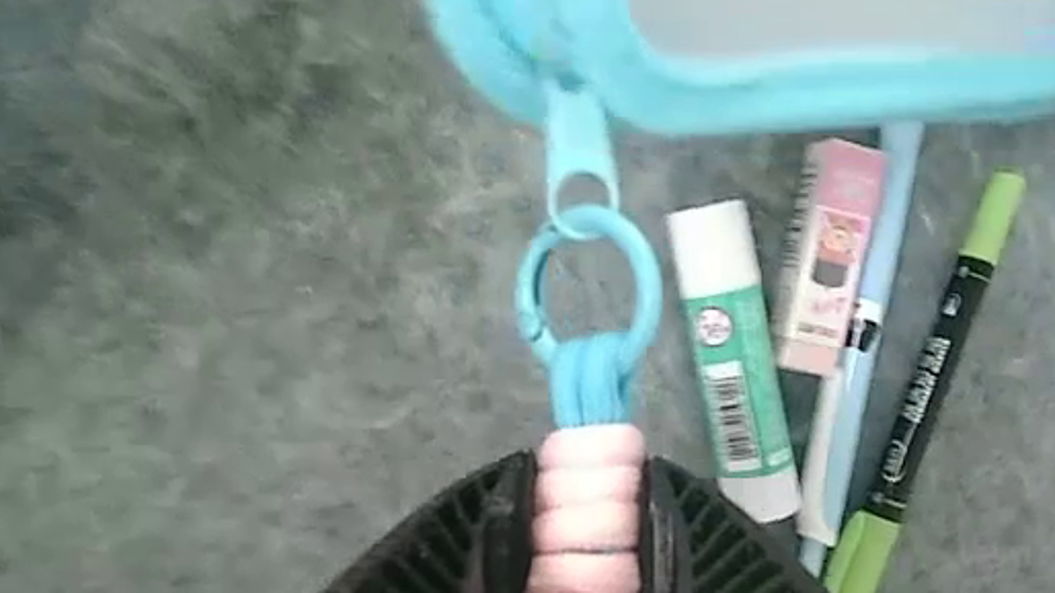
- need width of the pink eraser
In mm, please. No need to be exact.
= 20
- Actual length of the pink eraser, please. In mm, please. No need to be exact.
= 60
